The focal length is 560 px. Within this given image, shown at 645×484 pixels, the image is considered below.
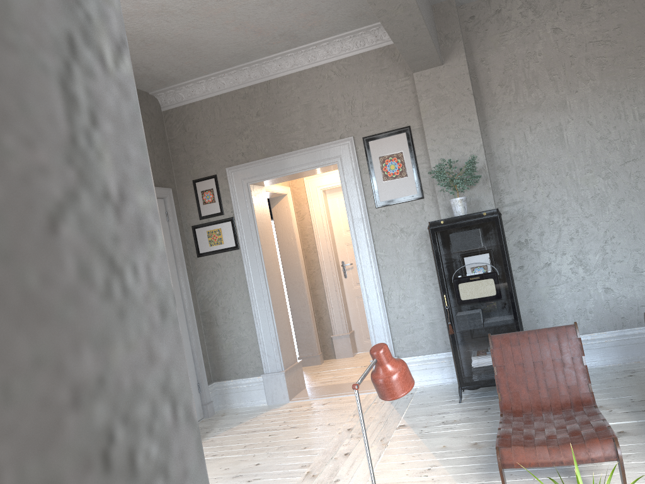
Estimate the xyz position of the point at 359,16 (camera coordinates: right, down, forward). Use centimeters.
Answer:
(11, -192, 476)

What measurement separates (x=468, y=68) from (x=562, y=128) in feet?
3.16

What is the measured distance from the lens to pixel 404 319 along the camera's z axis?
518 centimetres

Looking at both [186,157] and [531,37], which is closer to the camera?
[531,37]

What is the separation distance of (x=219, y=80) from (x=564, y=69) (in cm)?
322

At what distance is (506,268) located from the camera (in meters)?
4.31

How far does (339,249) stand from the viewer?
291 inches

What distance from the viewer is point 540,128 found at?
479 centimetres

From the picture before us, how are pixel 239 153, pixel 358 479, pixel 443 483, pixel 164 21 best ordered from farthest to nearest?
pixel 239 153, pixel 164 21, pixel 358 479, pixel 443 483

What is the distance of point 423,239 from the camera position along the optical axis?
16.7 ft

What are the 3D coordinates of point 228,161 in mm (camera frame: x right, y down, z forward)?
(-1184, -809, 5617)

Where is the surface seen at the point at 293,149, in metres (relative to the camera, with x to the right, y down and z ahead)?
(-0.52, -0.90, 5.42)

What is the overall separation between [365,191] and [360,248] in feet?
1.75

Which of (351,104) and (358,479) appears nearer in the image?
(358,479)

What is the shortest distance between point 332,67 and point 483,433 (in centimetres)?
348

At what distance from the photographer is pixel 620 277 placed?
4.66 meters

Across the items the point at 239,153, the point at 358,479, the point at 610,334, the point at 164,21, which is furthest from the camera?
the point at 239,153

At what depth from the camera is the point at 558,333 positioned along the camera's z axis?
10.5ft

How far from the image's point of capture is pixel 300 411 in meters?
5.09

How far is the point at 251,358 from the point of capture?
5.63 m

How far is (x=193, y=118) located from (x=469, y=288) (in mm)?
3290

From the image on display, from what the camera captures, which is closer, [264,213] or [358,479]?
[358,479]

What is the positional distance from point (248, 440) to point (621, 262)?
341 centimetres
